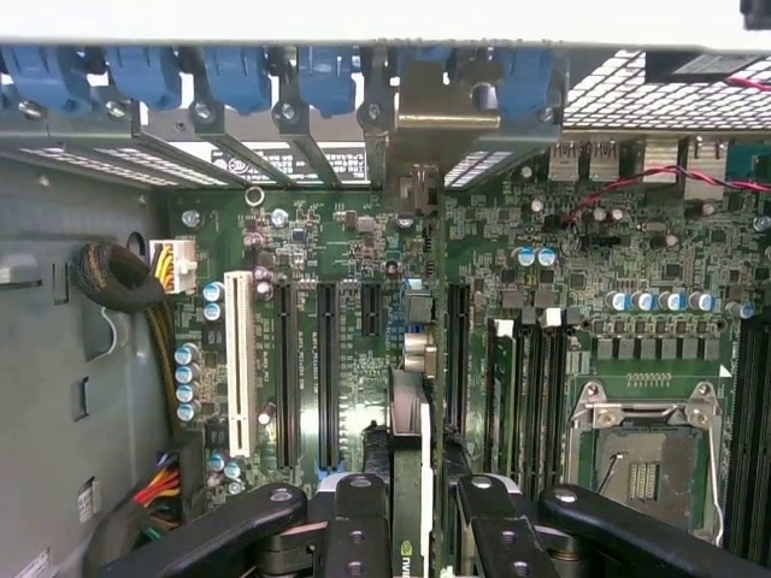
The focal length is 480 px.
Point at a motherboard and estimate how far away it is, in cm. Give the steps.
Position in the image: (584, 331)
Edges: (176, 315), (738, 354)
Size in pixels = √((738 − 176)² + (354 − 315)²) = 563 px
Actual size ≈ 27.4 cm
Depth = focal length × actual size ÷ size in pixels = 480 × 27.4 ÷ 563 = 23.4 cm
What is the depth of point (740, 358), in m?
0.231
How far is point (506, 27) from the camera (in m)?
0.072
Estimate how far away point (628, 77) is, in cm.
12.8
